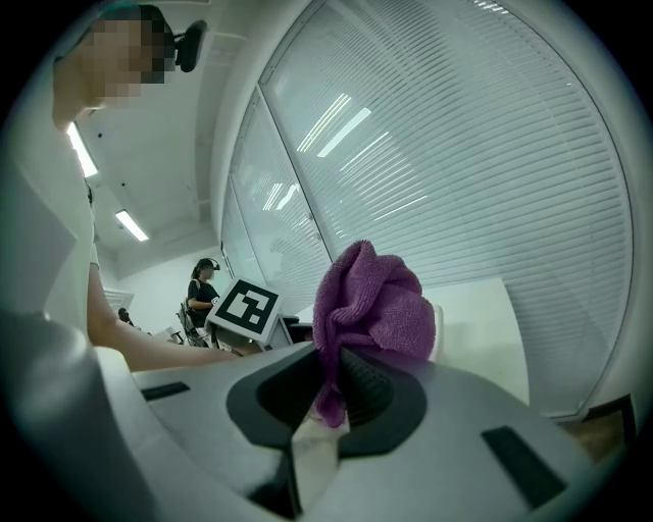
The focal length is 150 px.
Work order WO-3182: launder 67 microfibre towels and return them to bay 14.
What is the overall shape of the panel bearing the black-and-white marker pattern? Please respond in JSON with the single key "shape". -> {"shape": "square"}
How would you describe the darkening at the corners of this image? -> Heavy black vignetting from a fisheye lens
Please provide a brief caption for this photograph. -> A gripper holding a purple cloth indoors
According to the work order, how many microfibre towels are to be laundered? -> 67 towels
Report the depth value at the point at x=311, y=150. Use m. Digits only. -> 0.606
